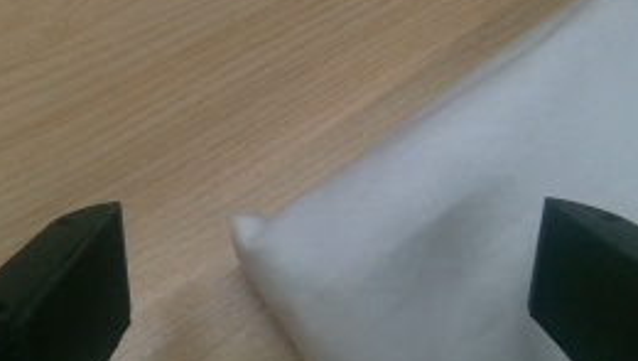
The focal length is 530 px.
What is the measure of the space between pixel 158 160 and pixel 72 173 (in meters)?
0.023

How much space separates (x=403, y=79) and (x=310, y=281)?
2.98 inches

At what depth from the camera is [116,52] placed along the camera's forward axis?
0.155 meters

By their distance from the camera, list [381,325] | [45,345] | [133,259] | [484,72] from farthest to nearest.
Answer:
[484,72], [133,259], [381,325], [45,345]

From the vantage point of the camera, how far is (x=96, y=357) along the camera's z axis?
8.1 cm

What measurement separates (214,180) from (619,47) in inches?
4.08

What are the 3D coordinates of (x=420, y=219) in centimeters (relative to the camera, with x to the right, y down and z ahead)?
(2.1, 0.8, 11.4)

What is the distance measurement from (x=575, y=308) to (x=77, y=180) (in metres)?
0.119

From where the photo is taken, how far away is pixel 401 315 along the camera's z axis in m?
0.109

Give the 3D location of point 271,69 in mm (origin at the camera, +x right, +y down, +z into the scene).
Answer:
(-14, -32, 157)

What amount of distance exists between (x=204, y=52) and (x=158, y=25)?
0.018 metres

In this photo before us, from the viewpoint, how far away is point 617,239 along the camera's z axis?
79 millimetres

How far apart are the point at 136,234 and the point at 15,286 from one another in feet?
0.228

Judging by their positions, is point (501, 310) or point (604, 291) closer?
point (604, 291)

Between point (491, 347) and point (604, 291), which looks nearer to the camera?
point (604, 291)

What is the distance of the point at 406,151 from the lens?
0.385 feet

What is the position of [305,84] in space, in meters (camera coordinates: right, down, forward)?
(-0.004, -0.028, 0.156)

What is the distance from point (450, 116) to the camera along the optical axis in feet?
0.396

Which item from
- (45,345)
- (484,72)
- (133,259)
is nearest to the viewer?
(45,345)

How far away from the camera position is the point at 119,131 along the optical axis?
0.145 m

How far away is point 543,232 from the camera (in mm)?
92

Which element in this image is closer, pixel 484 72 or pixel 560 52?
pixel 560 52

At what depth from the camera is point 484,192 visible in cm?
11.8
